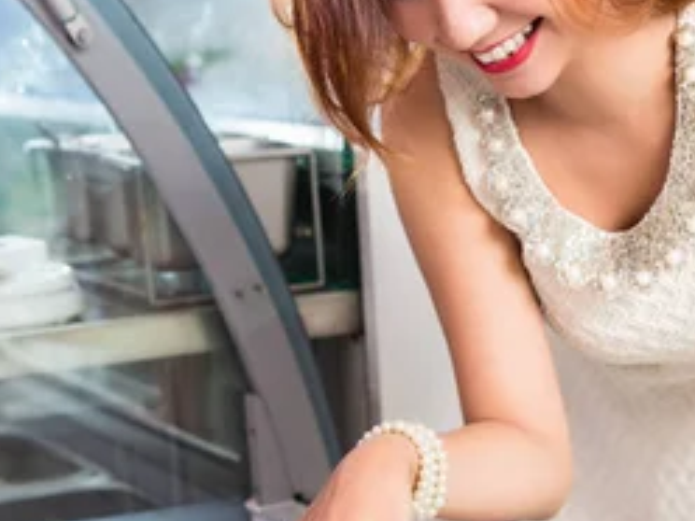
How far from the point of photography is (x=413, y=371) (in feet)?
8.27

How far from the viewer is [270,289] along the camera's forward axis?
2227mm

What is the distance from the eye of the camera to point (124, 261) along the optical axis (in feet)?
7.24

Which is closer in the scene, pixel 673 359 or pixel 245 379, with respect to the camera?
pixel 673 359

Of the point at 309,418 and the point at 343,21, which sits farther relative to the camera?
the point at 309,418

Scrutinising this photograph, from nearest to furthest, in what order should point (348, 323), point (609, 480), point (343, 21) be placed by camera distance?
point (343, 21)
point (609, 480)
point (348, 323)

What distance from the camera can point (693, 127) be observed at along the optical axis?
1.65 meters

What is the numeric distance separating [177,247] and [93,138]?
155 millimetres

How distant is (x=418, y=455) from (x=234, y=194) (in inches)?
28.2

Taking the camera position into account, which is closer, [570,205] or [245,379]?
[570,205]

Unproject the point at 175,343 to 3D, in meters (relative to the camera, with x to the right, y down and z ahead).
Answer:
(-0.19, 0.09, 2.23)

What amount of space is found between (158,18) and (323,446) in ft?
2.07

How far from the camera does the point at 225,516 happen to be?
2.19m

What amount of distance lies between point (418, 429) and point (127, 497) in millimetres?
738

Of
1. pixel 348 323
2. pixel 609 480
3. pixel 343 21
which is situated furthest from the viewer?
pixel 348 323

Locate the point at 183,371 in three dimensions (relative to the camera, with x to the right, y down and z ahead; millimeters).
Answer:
(-185, 125, 2235)

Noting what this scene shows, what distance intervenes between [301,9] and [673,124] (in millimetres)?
338

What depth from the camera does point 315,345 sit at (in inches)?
98.8

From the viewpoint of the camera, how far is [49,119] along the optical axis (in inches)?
84.9

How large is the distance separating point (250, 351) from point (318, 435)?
123mm

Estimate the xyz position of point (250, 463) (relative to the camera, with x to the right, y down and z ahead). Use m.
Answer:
(-0.11, 0.23, 2.22)

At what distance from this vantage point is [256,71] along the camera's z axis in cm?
252

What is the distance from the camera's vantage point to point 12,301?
2.16 metres
